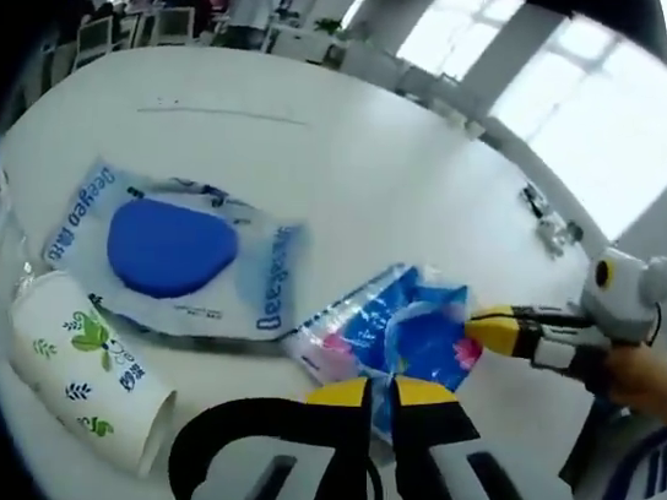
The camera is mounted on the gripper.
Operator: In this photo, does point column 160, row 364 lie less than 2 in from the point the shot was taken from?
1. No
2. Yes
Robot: 1
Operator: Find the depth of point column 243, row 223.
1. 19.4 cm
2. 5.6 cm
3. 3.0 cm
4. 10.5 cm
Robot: 1
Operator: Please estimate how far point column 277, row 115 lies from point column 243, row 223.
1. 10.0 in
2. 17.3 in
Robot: 1
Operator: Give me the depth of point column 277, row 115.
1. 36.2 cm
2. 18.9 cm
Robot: 1
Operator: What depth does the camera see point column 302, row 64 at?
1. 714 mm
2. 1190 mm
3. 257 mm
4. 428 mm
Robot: 1
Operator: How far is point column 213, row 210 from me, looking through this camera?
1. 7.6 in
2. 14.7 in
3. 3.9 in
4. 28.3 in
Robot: 1
